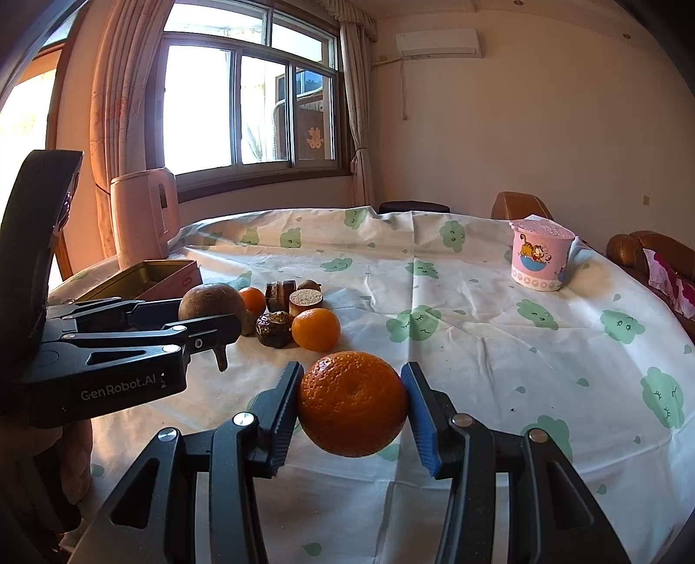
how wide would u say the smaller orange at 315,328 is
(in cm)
3.9 centimetres
